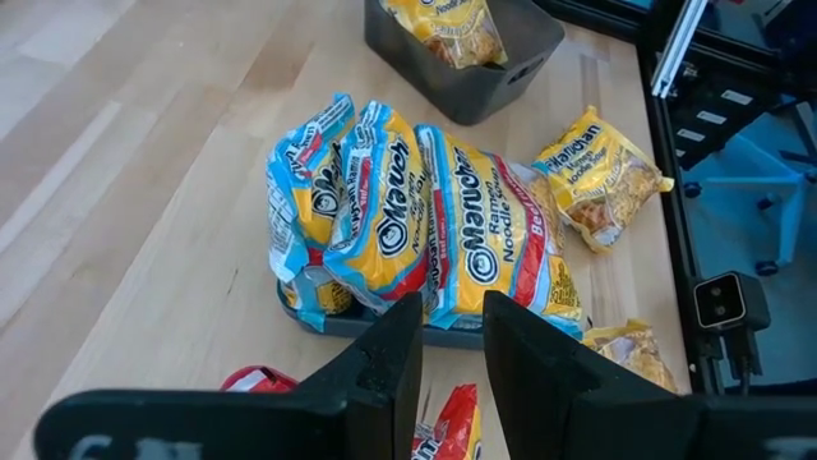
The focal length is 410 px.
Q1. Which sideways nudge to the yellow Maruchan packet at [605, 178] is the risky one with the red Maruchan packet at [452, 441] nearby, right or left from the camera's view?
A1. Left.

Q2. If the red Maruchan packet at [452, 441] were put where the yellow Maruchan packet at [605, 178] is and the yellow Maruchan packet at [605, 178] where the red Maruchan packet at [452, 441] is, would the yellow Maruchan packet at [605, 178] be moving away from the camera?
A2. No.

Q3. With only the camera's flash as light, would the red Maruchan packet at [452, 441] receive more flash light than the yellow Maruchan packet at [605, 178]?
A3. Yes.

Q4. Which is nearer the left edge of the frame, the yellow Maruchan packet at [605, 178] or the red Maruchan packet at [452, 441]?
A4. The red Maruchan packet.

